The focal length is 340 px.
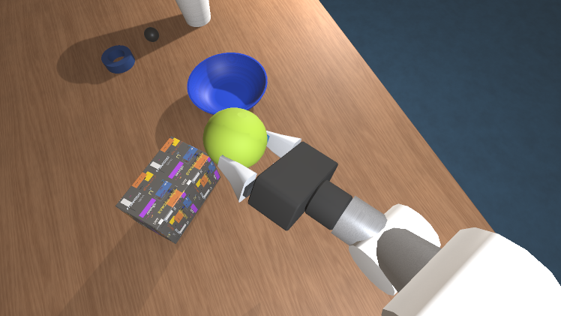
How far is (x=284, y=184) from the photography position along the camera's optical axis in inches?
15.40

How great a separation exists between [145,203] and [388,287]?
1.066 feet

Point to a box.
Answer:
[171,189]

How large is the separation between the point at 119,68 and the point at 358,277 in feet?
1.878

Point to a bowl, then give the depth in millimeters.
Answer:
(227, 82), 658 millimeters

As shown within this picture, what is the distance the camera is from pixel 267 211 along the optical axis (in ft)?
1.314

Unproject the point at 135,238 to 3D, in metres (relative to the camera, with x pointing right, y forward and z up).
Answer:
(-0.218, 0.530, -0.121)

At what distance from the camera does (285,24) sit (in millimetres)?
732

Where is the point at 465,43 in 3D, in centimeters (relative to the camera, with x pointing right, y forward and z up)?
(95.7, 172.9, 59.1)

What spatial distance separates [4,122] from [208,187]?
1.336ft

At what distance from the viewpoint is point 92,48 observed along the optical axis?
2.358 ft

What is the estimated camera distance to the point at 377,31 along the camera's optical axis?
1.794 meters

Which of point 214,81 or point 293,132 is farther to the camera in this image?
point 214,81

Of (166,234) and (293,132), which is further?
(293,132)

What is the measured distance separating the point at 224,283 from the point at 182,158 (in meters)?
0.187

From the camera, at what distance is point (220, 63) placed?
25.72 inches

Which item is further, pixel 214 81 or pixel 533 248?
pixel 533 248

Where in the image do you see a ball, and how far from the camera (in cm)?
[151,34], 69.9 cm

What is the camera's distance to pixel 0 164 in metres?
0.601

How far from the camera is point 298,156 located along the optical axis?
1.440 ft
